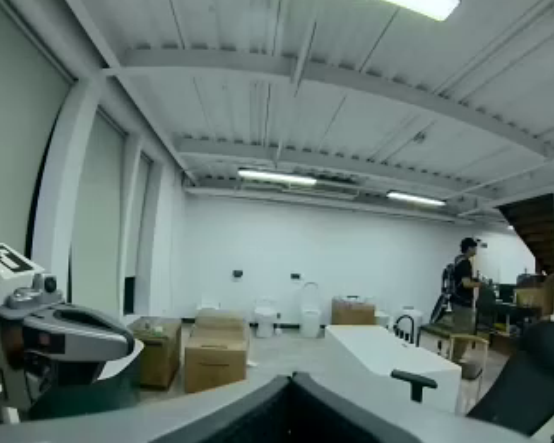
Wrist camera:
estimated depth of point (491,70) (m) ... 1.60
point (491,175) depth value (m) ... 3.51
depth of point (402,341) (m) ... 2.34
depth reading for point (400,60) (m) ... 1.81
